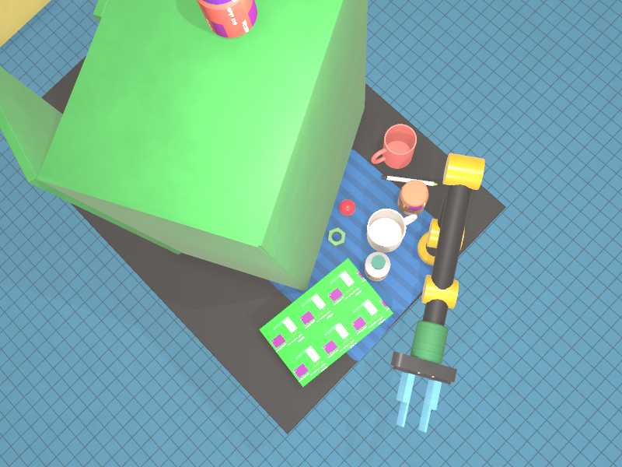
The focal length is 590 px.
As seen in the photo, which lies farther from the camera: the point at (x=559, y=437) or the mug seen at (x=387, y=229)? The point at (x=559, y=437), by depth.
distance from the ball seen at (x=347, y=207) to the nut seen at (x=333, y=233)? It's about 0.2 ft.
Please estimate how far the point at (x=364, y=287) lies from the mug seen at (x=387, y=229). Close to 0.6 ft.
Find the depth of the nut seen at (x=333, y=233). About 4.6 ft from the camera.
